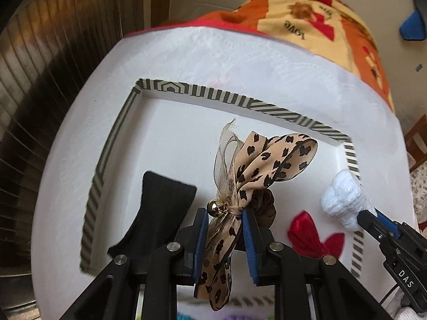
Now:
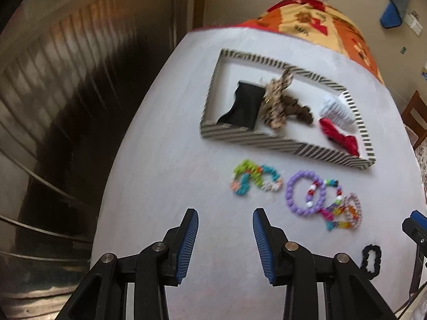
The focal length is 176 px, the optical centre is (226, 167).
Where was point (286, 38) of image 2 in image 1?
[267, 43]
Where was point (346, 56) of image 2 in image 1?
[356, 75]
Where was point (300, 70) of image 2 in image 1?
[280, 110]
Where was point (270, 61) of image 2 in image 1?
[225, 94]
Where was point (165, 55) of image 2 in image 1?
hidden
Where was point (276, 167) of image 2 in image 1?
[197, 314]
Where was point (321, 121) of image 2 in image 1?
[292, 230]
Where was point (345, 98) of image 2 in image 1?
[345, 152]
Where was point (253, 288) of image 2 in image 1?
out of view
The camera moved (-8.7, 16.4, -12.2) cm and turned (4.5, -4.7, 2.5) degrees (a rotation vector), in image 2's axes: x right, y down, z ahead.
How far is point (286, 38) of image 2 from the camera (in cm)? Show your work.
Same point in image 1: (267, 43)
Lens distortion: too large to triangulate
Estimated depth ≈ 37.2 cm
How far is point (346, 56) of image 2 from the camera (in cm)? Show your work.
Same point in image 1: (356, 75)
Lens distortion: too large to triangulate
Estimated depth ≈ 38.1 cm
